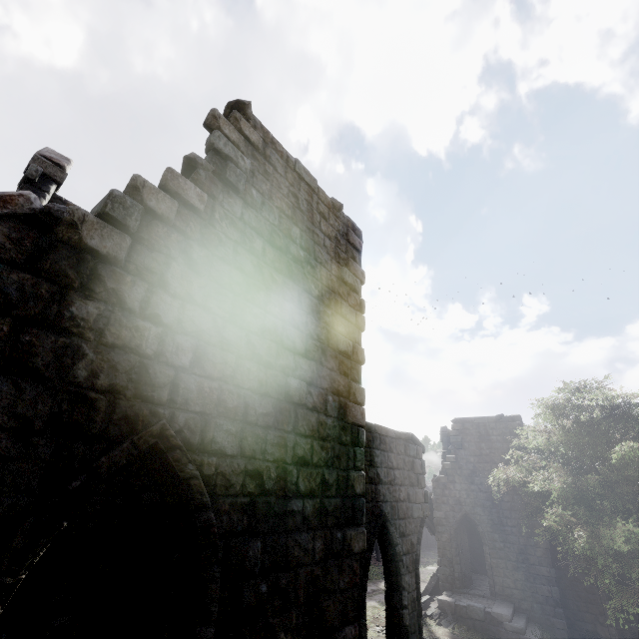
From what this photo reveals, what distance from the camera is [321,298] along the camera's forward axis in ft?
20.6

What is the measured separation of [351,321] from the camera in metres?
6.93

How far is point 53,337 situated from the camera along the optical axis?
9.11ft

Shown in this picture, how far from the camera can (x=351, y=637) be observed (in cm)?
471

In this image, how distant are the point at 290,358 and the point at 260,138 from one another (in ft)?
13.2

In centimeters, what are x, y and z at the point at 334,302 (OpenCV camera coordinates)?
(32, -36, 662)

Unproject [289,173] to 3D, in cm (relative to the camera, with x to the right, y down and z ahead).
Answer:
(-61, -292, 638)

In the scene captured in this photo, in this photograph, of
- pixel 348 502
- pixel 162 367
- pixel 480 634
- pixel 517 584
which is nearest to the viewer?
pixel 162 367

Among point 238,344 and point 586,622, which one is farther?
point 586,622

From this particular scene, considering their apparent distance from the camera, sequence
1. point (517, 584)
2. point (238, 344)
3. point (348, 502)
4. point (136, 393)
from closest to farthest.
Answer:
point (136, 393) < point (238, 344) < point (348, 502) < point (517, 584)

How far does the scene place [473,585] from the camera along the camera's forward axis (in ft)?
65.6

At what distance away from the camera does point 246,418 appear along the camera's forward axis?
13.7 ft

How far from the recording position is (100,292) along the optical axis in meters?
3.16

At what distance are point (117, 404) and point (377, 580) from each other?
2897 cm

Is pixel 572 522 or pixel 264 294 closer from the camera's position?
pixel 264 294

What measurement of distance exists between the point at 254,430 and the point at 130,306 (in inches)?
84.9

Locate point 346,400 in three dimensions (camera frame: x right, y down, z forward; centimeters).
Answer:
(53, 156, 613)

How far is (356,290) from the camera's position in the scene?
24.3ft

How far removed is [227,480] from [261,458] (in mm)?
559

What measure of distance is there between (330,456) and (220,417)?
232cm

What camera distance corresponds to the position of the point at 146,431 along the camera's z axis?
312cm

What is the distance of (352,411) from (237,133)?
17.4ft

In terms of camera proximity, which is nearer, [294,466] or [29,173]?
[294,466]
